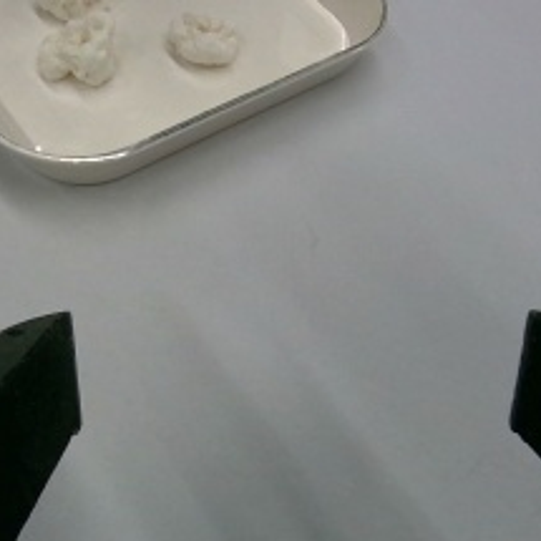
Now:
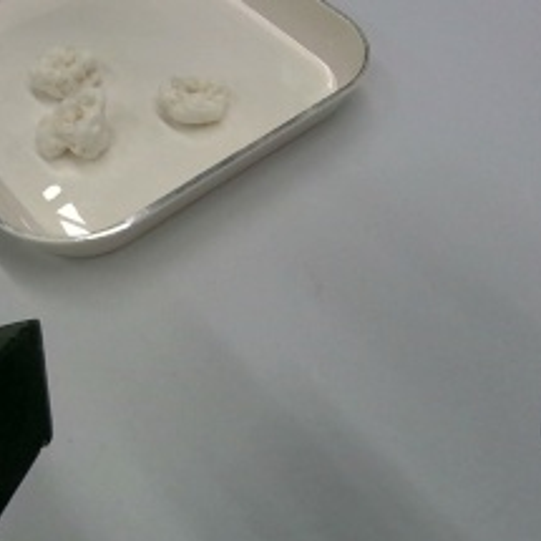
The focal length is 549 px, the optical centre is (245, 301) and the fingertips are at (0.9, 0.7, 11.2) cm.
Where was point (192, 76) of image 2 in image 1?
[205, 14]
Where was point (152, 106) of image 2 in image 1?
[161, 41]
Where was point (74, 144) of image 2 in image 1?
[77, 68]
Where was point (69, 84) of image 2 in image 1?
[76, 6]
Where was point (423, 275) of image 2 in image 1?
[419, 242]
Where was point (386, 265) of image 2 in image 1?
[383, 227]
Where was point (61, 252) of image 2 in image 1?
[54, 176]
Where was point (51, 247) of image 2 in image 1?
[44, 167]
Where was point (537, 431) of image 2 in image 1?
[505, 422]
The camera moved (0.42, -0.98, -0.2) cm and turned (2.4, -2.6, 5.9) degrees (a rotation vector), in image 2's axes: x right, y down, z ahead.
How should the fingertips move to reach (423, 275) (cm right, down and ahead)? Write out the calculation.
Same point in image 1: (419, 242)
Lens distortion: small
Corrected for the turn = (419, 242) rotated by (-2.4, 2.6, -5.9) degrees = (440, 245)
Disparity in y = 245 − 275 = -30 px
Pixels from centre = 245 − 301 = -56 px
Depth = (focal length × move down − pixels from centre × move ahead) / disparity = (549 × (-0.98) − (-56) × (-0.2)) / (-30) = (-538.02 − 11.2) / (-30) = -549.22 / (-30) = 18.3 cm
Right of the camera = (x − centre x) × depth / focal length = (423 − 245) × 18.3 / 549 = 5.9 cm
Down from the camera = (y − centre y) × depth / focal length = (275 − 301) × 18.3 / 549 = -0.9 cm
From the fingertips = (right, down, depth) − fingertips = (5.9, -0.9, 18.3) − (0.9, 0.7, 11.2) = (5.0, -1.6, 7.1) cm
Is that point where the fingertips would close? no
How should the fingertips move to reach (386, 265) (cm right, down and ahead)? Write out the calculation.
Same point in image 1: (383, 227)
Lens distortion: small
Corrected for the turn = (383, 227) rotated by (-2.4, 2.6, -5.9) degrees = (402, 234)
Disparity in y = 234 − 265 = -31 px
Pixels from centre = 234 − 301 = -67 px
Depth = (focal length × move down − pixels from centre × move ahead) / disparity = (549 × (-0.98) − (-67) × (-0.2)) / (-31) = (-538.02 − 13.4) / (-31) = -551.42 / (-31) = 17.8 cm
Right of the camera = (x − centre x) × depth / focal length = (386 − 245) × 17.8 / 549 = 4.6 cm
Down from the camera = (y − centre y) × depth / focal length = (265 − 301) × 17.8 / 549 = -1.2 cm
From the fingertips = (right, down, depth) − fingertips = (4.6, -1.2, 17.8) − (0.9, 0.7, 11.2) = (3.7, -1.9, 6.6) cm
Is that point where the fingertips would close? no
